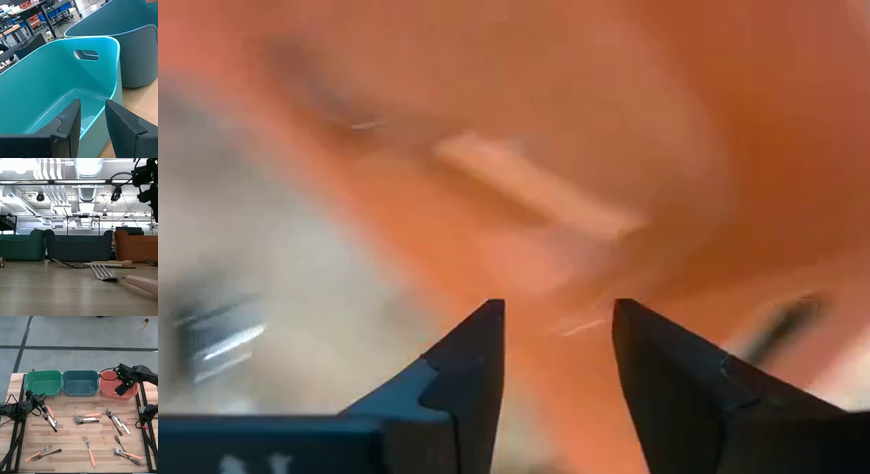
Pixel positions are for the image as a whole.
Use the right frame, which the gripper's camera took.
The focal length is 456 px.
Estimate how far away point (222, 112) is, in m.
0.233
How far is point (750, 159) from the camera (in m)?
0.261
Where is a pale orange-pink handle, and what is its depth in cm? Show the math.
Pixel: (529, 187)
Opposite edges: (454, 136), (625, 234)
Span in pixels = √((625 - 454)² + (234 - 136)²) = 197 px
Physical span ≈ 11.1 cm
Distance = focal length × physical span / span in pixels = 456 × 11.1 / 197 = 25.7 cm
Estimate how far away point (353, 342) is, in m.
0.263
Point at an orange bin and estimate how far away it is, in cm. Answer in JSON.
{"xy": [751, 138], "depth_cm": 25.2}
